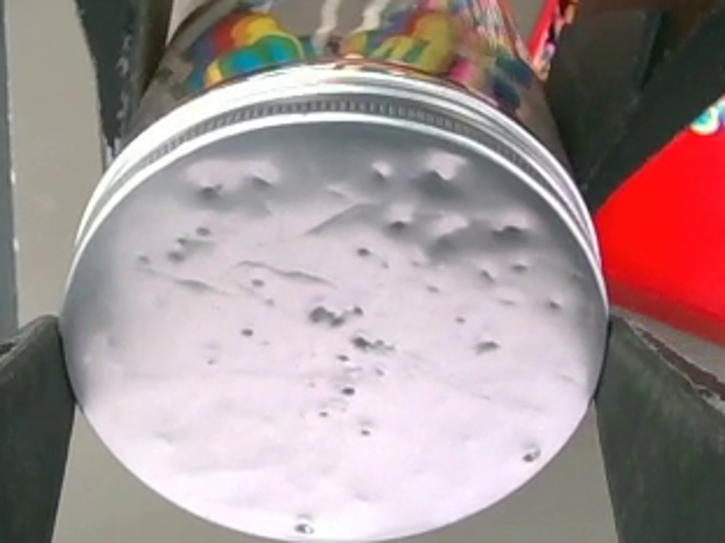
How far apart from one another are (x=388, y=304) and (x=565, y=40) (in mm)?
94

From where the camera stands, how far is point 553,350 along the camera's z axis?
0.139m

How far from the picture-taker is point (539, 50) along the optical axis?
1.520ft

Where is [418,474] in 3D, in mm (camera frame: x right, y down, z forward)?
(9, 33, 152)

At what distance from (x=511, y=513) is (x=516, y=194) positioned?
1.206 feet

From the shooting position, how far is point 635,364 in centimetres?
13.2

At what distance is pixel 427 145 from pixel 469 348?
0.034 meters

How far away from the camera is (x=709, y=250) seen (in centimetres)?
48.3

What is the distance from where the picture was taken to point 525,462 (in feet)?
0.496

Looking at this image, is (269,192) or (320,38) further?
(320,38)

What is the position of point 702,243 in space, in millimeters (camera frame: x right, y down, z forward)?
(181, -15, 483)

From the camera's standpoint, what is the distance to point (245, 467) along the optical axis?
151 millimetres

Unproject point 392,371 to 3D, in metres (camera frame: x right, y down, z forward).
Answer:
(0.005, 0.015, 0.141)

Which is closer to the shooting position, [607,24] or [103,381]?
[103,381]

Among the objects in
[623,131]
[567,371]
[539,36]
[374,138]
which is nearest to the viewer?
[374,138]

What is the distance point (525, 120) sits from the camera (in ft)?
0.515

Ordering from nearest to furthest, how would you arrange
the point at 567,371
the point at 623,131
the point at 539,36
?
1. the point at 567,371
2. the point at 623,131
3. the point at 539,36

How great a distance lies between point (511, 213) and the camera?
12.7 centimetres

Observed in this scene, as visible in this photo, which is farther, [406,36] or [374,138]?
[406,36]

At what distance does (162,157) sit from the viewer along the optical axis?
12.4cm

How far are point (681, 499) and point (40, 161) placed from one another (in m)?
0.438

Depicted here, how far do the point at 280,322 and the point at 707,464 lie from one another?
0.062 meters
